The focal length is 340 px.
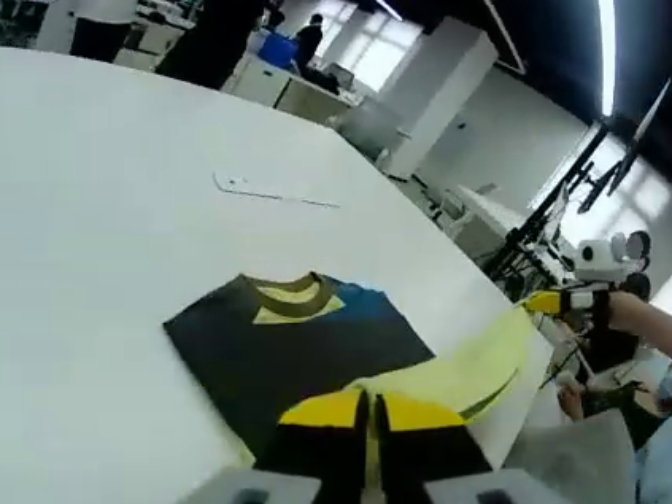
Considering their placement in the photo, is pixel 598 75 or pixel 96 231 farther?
pixel 598 75

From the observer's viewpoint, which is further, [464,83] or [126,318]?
[464,83]

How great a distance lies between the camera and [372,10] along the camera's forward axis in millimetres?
5432

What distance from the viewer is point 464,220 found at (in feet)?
8.318

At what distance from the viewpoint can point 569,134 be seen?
384.0cm

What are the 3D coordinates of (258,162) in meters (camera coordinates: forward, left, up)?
(0.678, 0.166, 0.186)

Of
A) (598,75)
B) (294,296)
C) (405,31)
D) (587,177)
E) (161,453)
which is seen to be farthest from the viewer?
(405,31)

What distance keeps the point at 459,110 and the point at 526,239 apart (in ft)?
14.914

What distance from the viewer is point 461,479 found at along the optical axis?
0.060 meters

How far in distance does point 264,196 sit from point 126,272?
1.060ft

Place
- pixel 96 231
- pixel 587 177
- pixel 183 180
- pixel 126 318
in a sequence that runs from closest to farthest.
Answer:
pixel 126 318, pixel 96 231, pixel 183 180, pixel 587 177

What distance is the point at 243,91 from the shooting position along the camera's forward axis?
2.256 meters

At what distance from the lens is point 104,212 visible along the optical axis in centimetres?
33.1

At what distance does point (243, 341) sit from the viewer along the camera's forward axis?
0.309 m

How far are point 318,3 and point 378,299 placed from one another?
7837 mm

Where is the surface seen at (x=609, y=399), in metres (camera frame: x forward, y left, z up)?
(0.811, -0.964, -0.541)

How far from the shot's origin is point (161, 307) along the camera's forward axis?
291mm

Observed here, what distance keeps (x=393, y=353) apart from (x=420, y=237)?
1.670 ft

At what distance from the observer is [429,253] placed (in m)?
0.814

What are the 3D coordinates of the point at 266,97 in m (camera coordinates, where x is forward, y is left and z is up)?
(2.393, 0.568, 1.199)

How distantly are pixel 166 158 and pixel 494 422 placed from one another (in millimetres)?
662

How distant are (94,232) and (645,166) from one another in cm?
556.5

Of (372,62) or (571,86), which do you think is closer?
(571,86)
